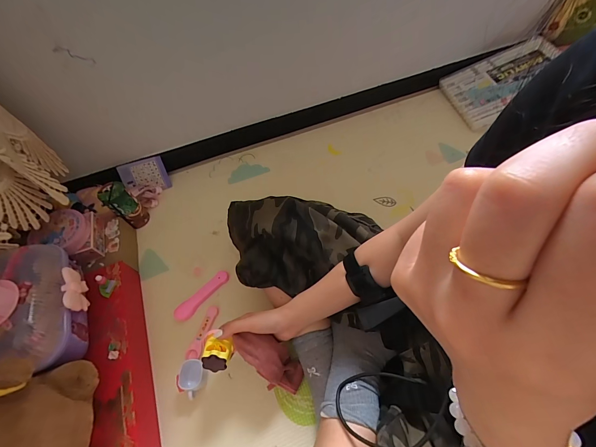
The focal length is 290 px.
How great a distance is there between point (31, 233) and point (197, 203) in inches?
12.78

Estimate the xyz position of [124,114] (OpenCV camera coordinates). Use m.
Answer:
(-0.453, -0.285, 0.745)

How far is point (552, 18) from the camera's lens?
75.4cm

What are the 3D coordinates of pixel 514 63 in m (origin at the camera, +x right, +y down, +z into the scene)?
(0.578, -0.428, 0.762)

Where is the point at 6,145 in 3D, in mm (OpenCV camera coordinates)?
(-457, -122, 447)

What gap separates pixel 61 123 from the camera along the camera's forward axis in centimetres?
72.2

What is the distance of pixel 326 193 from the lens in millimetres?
761

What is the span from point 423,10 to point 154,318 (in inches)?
31.45

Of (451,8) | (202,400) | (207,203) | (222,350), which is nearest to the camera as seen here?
(222,350)

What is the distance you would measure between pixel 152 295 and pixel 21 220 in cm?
25.9

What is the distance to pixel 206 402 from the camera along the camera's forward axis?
494 mm

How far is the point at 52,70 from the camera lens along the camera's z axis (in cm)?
57.8

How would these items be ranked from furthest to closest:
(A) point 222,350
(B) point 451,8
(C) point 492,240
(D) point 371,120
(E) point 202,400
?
(D) point 371,120 → (B) point 451,8 → (E) point 202,400 → (A) point 222,350 → (C) point 492,240

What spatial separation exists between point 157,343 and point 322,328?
345mm

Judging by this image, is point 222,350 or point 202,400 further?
point 202,400

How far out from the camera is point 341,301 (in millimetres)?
417

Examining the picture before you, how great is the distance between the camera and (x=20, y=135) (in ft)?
1.606

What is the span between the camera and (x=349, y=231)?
47.3cm

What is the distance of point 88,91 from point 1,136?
0.840 feet

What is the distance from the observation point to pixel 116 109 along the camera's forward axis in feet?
2.370

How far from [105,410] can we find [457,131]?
948mm

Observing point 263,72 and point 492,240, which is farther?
point 263,72

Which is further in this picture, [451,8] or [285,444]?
[451,8]
